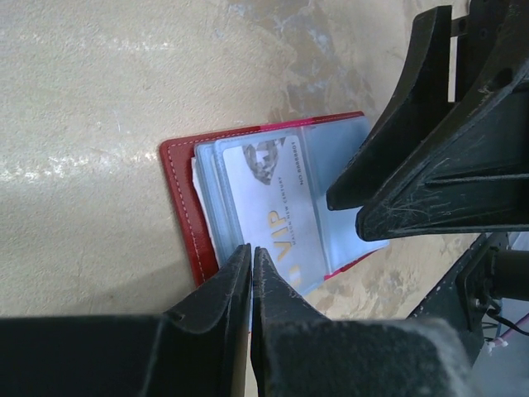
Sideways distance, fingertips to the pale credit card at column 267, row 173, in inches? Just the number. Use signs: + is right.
0.3
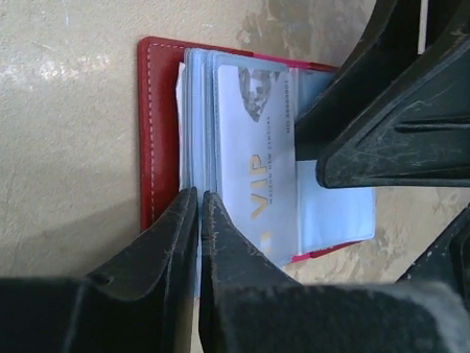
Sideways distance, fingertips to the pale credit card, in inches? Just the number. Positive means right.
0.8
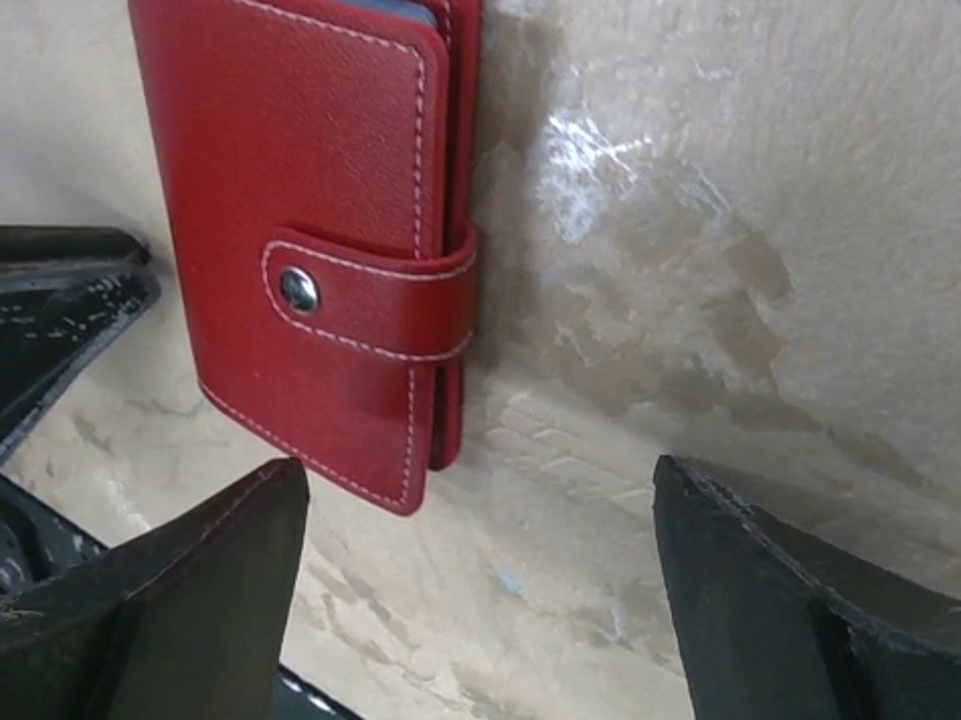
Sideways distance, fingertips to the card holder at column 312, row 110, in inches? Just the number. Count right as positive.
-1.0
